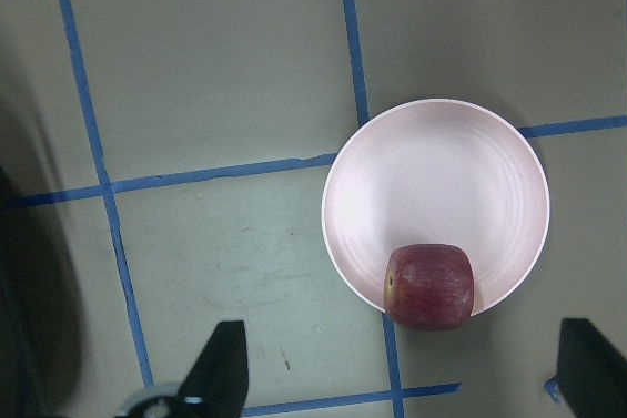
Please say if the apple is on the left or right of the tool.
=> In this image, the apple sits on the gripper's right.
How much farther forward along the gripper's axis is the apple than the fingertips?
=> The gripper's remaining advance to be level with the apple is 236 millimetres.
